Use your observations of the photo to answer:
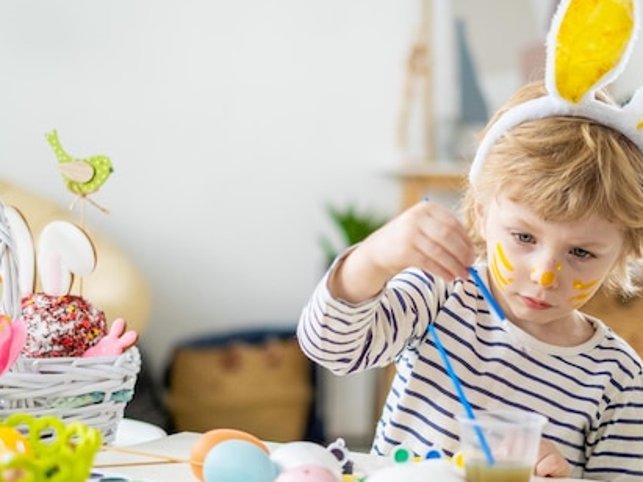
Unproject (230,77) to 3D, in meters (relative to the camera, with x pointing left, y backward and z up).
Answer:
(0.29, -4.02, 0.53)

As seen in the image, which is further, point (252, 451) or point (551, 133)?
point (551, 133)

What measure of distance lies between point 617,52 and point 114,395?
616mm

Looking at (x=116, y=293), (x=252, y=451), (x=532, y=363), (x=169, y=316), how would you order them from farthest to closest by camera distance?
1. (x=169, y=316)
2. (x=116, y=293)
3. (x=532, y=363)
4. (x=252, y=451)

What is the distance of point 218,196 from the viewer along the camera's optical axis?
4.01 metres

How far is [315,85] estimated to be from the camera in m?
4.09

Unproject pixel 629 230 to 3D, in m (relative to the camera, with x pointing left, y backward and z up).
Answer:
(-0.36, -1.44, 0.01)

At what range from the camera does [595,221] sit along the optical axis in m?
1.36

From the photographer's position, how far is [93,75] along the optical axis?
3891 mm

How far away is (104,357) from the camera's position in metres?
1.25

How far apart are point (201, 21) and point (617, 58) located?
2857mm

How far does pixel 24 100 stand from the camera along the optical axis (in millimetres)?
3824

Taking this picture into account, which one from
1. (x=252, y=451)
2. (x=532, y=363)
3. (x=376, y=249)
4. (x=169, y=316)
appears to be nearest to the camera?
(x=252, y=451)

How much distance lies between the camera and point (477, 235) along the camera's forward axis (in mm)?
1556

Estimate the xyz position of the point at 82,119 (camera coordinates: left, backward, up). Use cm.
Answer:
(74, -389, 38)

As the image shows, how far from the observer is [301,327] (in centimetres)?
138

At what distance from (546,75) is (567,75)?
0.08ft

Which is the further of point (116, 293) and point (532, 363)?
point (116, 293)

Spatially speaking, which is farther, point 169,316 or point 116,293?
point 169,316

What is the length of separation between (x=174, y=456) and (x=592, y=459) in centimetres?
50

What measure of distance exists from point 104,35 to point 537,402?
274 cm

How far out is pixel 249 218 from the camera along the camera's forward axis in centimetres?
405

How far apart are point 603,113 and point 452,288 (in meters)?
0.29
